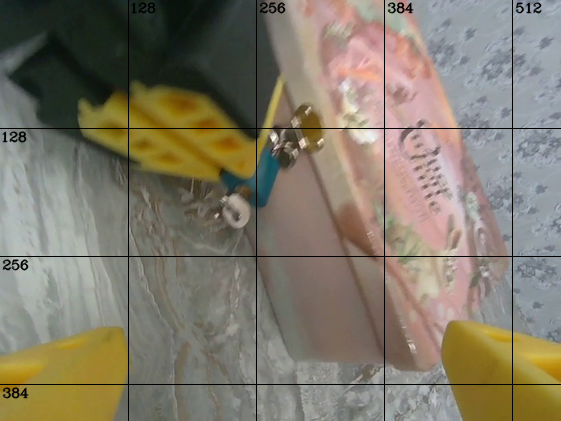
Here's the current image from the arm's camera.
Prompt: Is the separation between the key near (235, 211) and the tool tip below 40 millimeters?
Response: No

